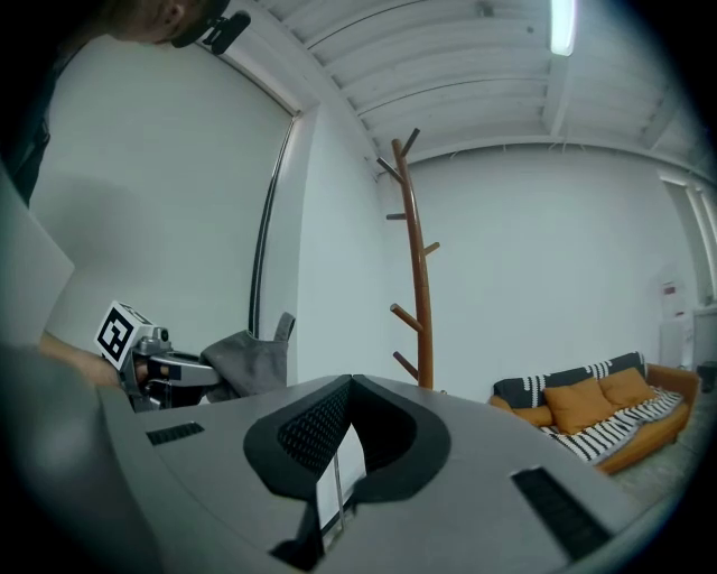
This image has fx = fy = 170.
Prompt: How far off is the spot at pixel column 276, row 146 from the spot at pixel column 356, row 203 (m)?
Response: 0.603 m

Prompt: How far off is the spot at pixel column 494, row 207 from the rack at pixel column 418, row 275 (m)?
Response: 1.380 m

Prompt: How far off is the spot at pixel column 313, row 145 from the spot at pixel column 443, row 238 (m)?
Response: 1.141 m

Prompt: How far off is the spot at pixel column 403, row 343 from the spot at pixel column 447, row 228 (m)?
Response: 1.016 m

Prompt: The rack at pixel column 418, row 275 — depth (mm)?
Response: Around 352 mm.

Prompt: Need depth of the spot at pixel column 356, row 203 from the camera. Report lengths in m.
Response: It's roughly 1.053 m from the lens.

